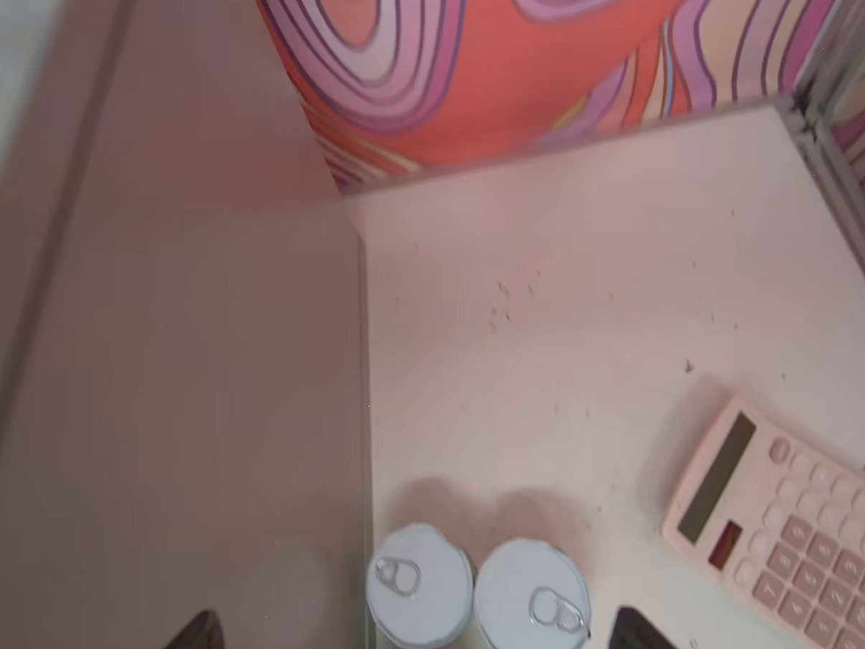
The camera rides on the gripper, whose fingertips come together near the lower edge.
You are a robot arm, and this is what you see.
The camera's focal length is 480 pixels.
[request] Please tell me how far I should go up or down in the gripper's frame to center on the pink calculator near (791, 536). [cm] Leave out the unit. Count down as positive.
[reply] +16.1
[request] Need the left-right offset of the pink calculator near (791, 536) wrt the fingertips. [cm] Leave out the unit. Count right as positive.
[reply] +26.7
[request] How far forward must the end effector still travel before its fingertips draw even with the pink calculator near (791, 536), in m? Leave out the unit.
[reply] 0.181
